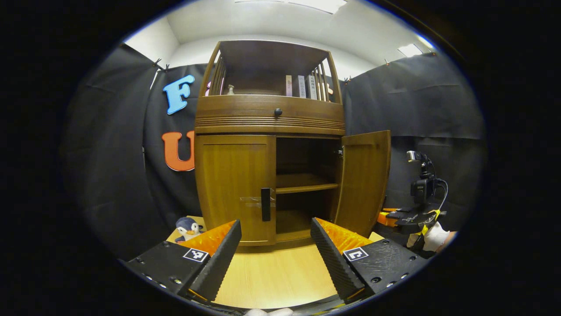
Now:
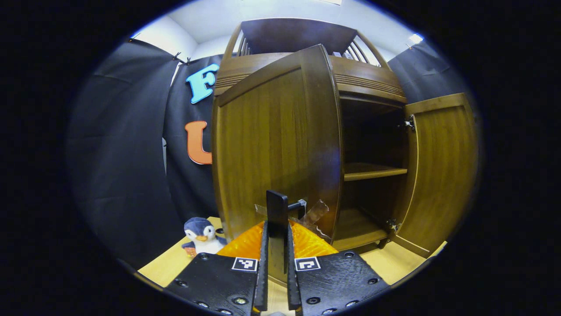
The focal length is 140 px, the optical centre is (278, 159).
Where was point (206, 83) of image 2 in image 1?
[181, 95]
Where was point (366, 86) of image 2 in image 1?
[307, 125]
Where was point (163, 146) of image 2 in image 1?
[142, 153]
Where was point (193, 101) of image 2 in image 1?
[169, 112]
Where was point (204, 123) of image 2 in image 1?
[179, 135]
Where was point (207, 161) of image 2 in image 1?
[182, 168]
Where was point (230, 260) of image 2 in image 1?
on the gripper
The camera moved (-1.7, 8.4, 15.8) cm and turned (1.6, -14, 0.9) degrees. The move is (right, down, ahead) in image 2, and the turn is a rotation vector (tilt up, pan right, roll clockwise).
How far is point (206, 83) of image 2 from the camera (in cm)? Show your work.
Match in image 1: (181, 95)
Lens distortion: too large to triangulate
Estimated depth ~ 68.4 cm
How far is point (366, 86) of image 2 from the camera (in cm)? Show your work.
Match in image 1: (307, 125)
Lens distortion: too large to triangulate
Estimated depth ~ 24.5 cm
